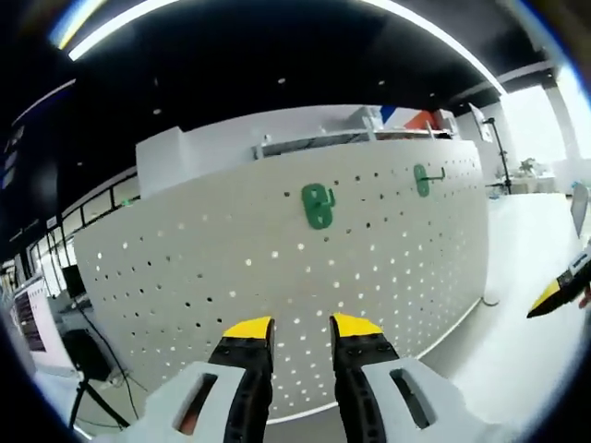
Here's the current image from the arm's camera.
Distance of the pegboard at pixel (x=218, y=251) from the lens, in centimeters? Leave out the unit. 17.0
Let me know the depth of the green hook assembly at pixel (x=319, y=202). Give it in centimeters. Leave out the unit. 18.8
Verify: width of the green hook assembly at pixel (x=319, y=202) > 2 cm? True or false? True
